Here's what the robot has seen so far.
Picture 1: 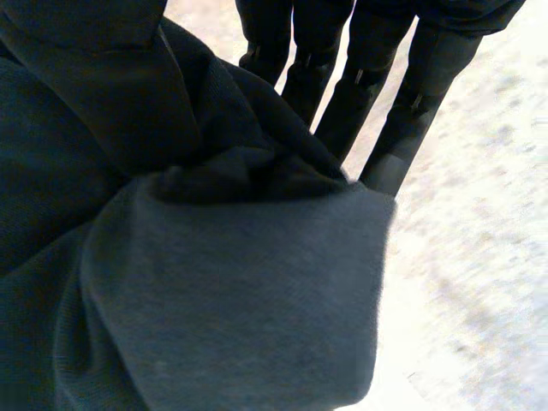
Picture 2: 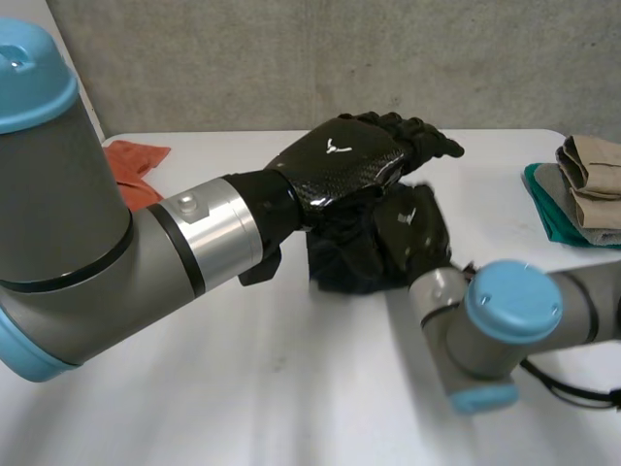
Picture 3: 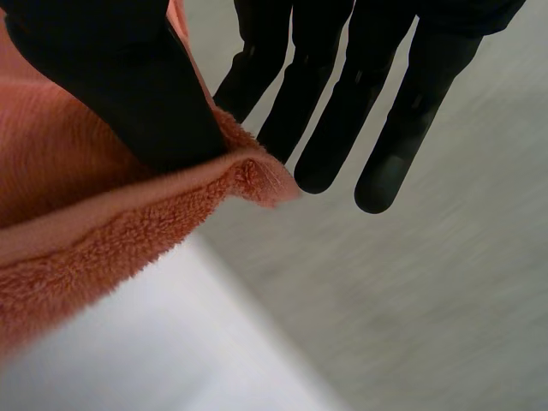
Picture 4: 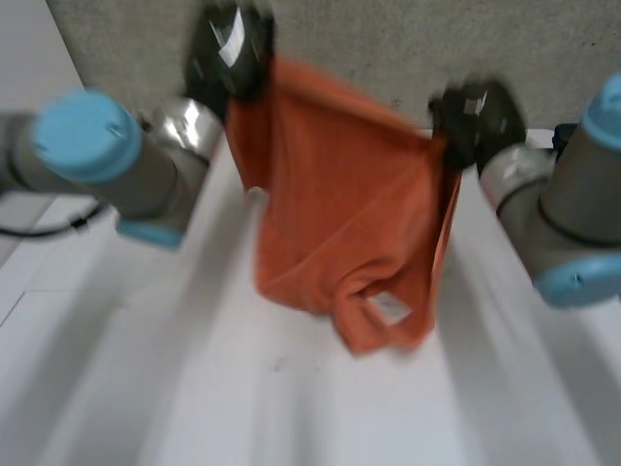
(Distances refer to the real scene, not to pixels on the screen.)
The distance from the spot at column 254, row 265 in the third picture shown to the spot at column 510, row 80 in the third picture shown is 514 millimeters.
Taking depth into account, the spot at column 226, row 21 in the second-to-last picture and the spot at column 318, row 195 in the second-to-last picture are 380 millimeters apart.
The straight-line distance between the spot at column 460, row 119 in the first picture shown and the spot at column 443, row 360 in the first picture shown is 399 millimeters.
